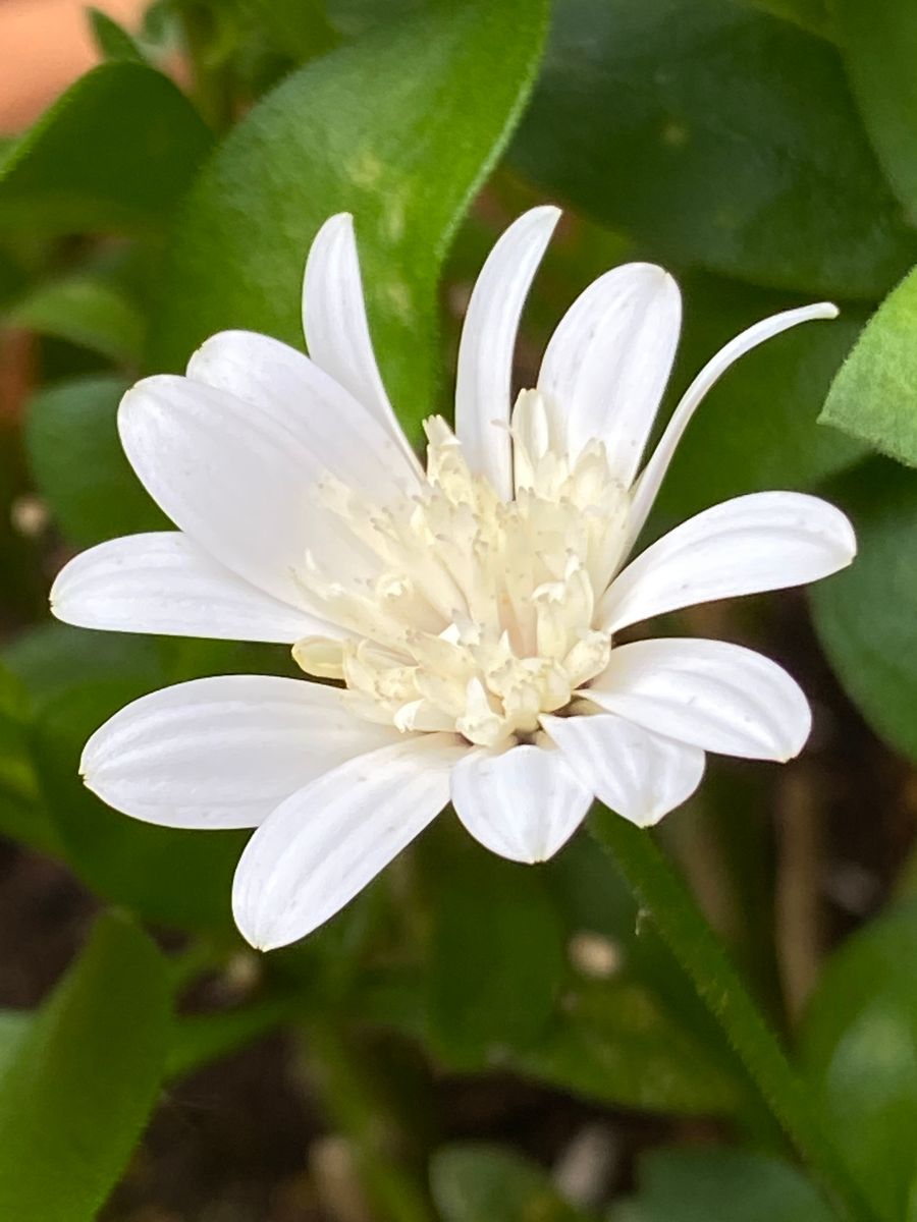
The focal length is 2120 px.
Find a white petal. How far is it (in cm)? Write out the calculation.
Pixel: (221, 747)
Endpoints: (82, 772), (395, 731)
Span in the image = √((395 - 82)² + (772 - 731)²) = 316 px
Actual span ≈ 1.4 cm
Distance = focal length × actual span / span in the image = 2120 × 1.4 / 316 = 9.4 cm
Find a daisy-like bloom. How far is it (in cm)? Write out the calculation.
Pixel: (436, 592)
Endpoints: (88, 744), (827, 506)
Span in the image = √((827 - 88)² + (744 - 506)²) = 776 px
Actual span ≈ 3.7 cm
Distance = focal length × actual span / span in the image = 2120 × 3.7 / 776 = 10.1 cm
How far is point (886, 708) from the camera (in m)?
0.115
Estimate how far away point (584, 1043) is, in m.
0.143
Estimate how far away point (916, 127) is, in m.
0.111
